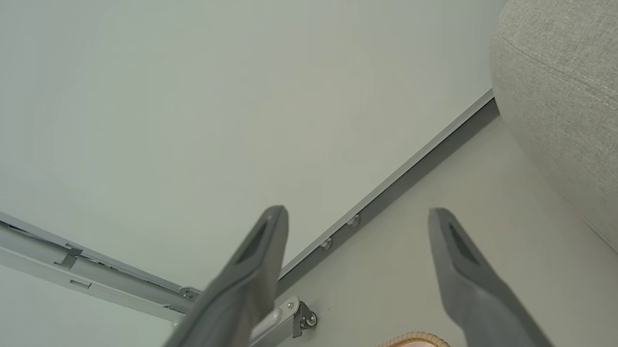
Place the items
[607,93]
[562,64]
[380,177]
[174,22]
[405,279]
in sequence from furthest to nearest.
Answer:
[380,177], [405,279], [174,22], [562,64], [607,93]

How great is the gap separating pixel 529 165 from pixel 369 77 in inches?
12.51

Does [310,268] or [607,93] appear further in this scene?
[310,268]

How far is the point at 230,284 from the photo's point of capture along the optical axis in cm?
8.1

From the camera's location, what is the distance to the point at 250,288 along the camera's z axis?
0.082 meters

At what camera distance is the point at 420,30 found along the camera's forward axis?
0.581 metres

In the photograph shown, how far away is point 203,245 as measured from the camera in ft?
2.696

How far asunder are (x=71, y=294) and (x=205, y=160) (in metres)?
0.353

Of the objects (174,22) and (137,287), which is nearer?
(174,22)

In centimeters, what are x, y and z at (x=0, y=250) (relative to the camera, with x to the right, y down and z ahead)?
(-55.9, 14.0, 67.2)

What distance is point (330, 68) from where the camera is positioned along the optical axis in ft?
2.005

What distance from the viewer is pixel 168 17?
559 millimetres

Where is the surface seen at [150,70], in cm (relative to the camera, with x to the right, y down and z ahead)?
(-25.3, -16.5, 60.1)

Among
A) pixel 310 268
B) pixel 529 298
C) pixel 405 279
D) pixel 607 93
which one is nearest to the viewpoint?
pixel 607 93

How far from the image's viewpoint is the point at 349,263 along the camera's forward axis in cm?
81.7

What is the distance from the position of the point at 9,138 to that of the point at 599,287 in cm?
94.0

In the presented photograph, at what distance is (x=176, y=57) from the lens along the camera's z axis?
23.29 inches

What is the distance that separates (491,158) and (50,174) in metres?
0.831

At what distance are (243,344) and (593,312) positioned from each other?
1.644 ft

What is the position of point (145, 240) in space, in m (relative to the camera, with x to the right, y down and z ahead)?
(-0.355, 0.147, 0.803)

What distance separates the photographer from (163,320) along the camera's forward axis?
768 millimetres

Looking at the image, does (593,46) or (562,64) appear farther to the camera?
(562,64)

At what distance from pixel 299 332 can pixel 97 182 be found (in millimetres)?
505
